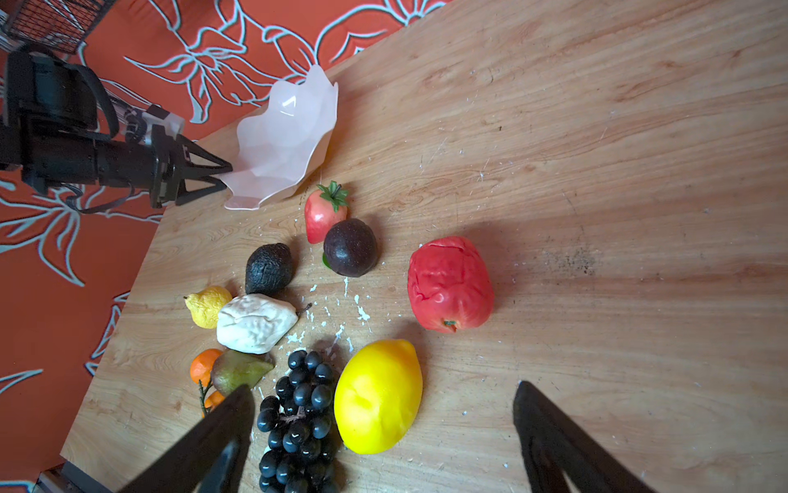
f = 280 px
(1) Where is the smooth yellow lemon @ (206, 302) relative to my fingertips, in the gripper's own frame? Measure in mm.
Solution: left 262 mm, down 165 mm, forward 256 mm
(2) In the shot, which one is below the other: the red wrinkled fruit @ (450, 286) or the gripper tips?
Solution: the gripper tips
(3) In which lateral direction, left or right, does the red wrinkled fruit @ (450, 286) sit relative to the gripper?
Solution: right
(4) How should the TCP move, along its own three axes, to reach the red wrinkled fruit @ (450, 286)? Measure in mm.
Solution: right 46 mm, down 31 mm, forward 106 mm
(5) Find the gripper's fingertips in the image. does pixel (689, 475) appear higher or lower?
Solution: lower
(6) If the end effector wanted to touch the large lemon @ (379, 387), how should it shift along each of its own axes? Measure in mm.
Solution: left 6 mm, down 102 mm, forward 81 mm
